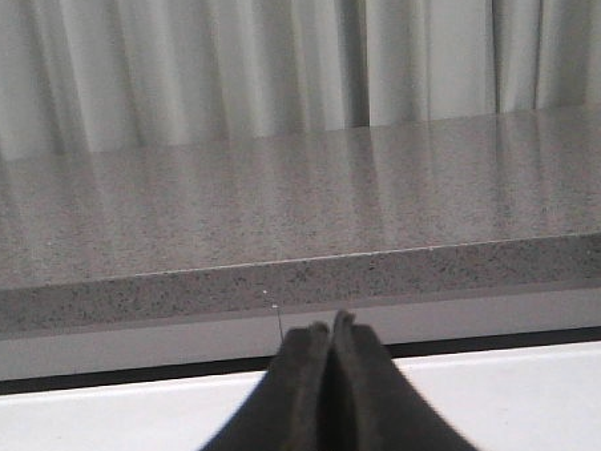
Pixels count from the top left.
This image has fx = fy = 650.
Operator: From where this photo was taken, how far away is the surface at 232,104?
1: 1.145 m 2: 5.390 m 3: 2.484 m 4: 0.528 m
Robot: 1
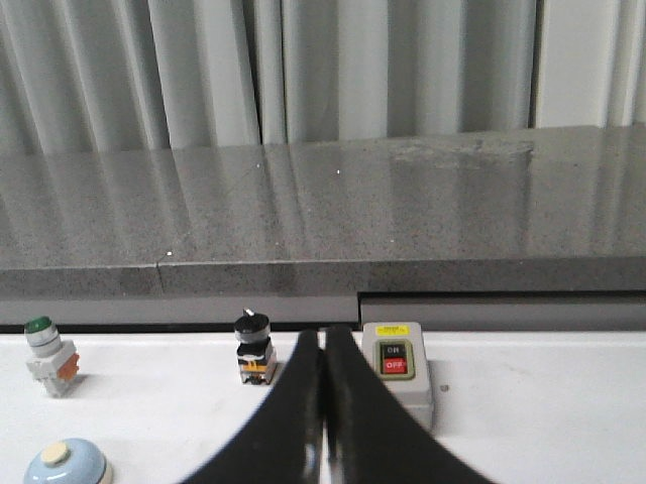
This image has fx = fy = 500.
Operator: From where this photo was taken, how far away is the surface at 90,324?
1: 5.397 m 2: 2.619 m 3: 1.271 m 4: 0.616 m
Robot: 4
